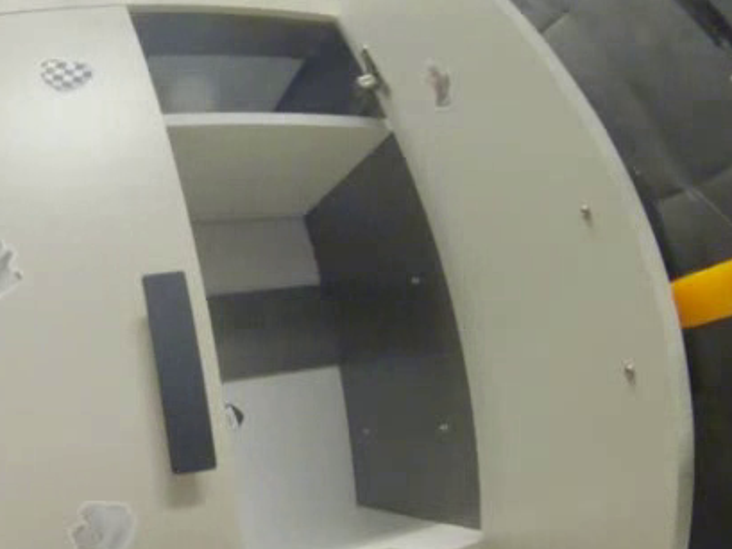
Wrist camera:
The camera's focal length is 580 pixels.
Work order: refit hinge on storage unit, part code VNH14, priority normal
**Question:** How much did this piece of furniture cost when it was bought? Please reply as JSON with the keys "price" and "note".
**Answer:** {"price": null, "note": "The photo can't show what it cost."}

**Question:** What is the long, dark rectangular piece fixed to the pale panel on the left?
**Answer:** It is a handle on the cabinet door.

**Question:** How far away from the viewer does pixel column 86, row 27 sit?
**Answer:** 47.2 centimeters.

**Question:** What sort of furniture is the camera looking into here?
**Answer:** An open, pale cabinet with a dark interior side

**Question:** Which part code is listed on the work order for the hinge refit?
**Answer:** The part code listed is VNH14.

